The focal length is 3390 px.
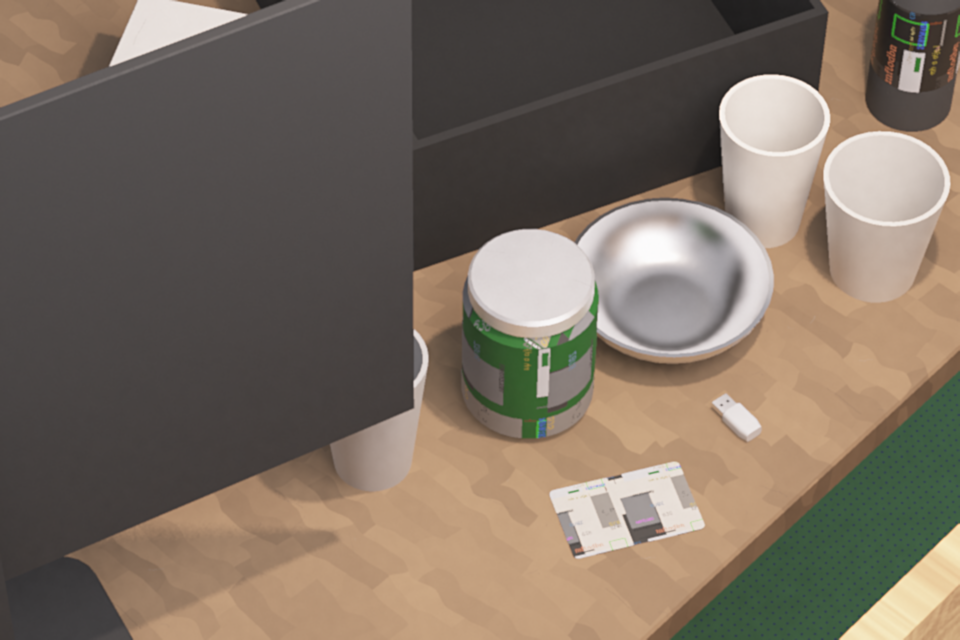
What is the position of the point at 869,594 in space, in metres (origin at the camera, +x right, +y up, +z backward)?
(0.340, -0.240, -2.958)

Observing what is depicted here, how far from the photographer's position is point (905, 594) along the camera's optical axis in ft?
4.890

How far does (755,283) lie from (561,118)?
0.167 meters

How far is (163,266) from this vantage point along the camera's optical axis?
5.883ft

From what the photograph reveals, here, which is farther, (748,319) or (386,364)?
(748,319)

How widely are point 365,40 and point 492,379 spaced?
417 millimetres

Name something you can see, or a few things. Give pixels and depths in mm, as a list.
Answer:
- cup [881, 212]: 2247 mm
- plug [737, 418]: 2156 mm

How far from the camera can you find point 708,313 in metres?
2.219

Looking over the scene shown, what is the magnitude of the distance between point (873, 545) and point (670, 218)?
0.824m

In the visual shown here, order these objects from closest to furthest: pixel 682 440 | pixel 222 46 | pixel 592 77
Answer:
pixel 222 46 → pixel 682 440 → pixel 592 77

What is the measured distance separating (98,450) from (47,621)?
21.1cm

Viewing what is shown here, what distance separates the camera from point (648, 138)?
2.248 metres

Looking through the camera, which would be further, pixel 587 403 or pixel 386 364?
pixel 587 403

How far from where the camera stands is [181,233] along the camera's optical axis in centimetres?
178.1

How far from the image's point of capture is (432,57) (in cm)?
236.3

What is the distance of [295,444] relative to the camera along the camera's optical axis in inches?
77.58

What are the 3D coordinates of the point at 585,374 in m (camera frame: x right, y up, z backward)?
(0.066, -0.034, -2.129)

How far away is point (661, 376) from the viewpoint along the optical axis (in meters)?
2.190
